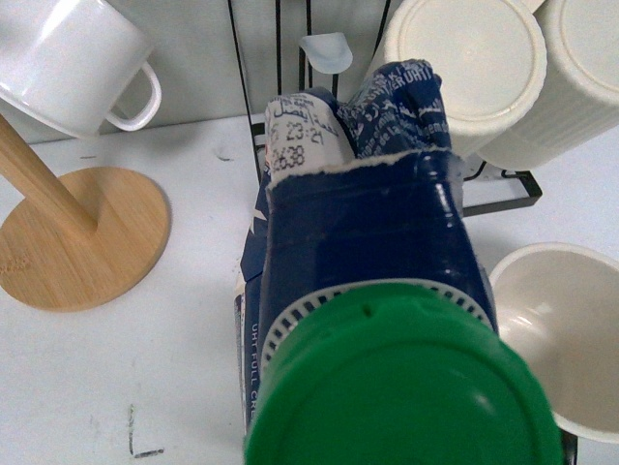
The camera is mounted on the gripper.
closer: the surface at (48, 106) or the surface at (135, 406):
the surface at (48, 106)
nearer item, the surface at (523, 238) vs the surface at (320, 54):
the surface at (320, 54)
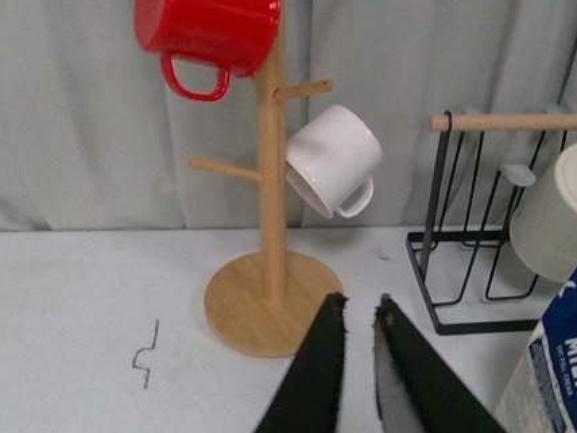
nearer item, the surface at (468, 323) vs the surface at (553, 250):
the surface at (553, 250)
